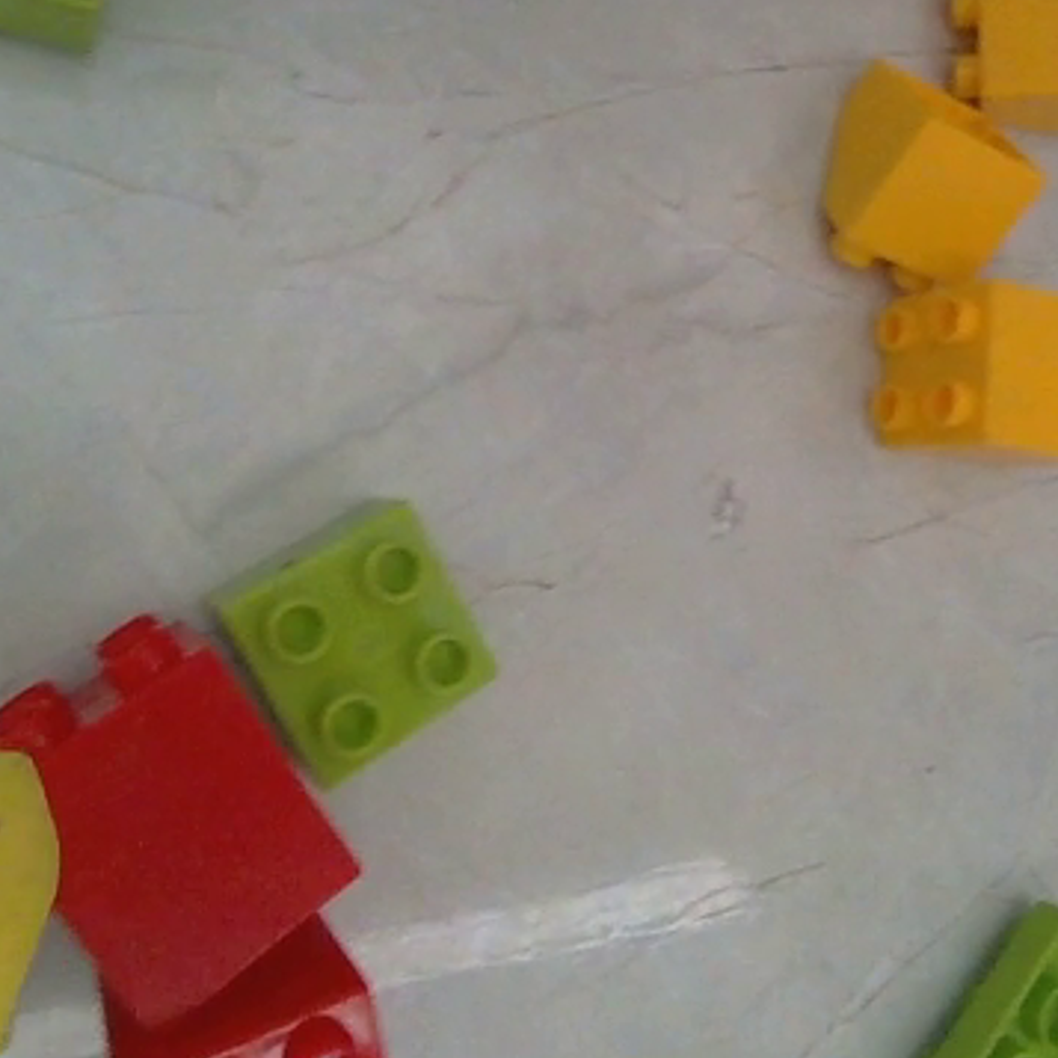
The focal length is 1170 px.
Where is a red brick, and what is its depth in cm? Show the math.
Location: (179, 816)
Edge pixels: (73, 692), (256, 963)
Size in pixels = sqrt((256 - 73)**2 + (963 - 692)**2) = 327 px
Real size ~ 4.3 cm
Depth = focal length * real size / size in pixels = 1170 * 4.3 / 327 = 15.4 cm
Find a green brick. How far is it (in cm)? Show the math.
Location: (357, 638)
Edge pixels: (298, 545), (411, 733)
Size in pixels = sqrt((411 - 298)**2 + (733 - 545)**2) = 219 px
Real size ~ 3.3 cm
Depth = focal length * real size / size in pixels = 1170 * 3.3 / 219 = 17.6 cm
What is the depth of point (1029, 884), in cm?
25.1
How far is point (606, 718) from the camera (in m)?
0.209
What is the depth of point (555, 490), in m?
0.208
